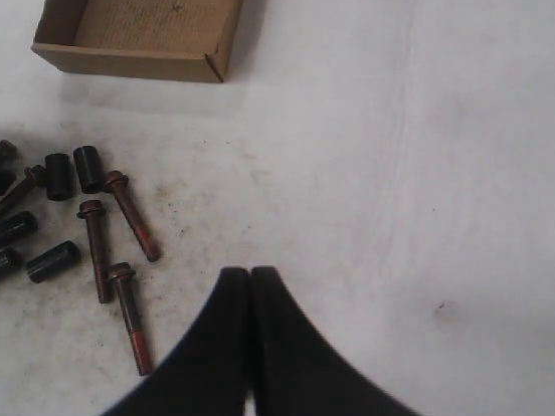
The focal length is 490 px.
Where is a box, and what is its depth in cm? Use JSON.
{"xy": [133, 61], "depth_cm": 37.6}
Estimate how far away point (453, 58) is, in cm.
34.6
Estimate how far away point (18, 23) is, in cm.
45.9
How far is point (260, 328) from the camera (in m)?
0.090
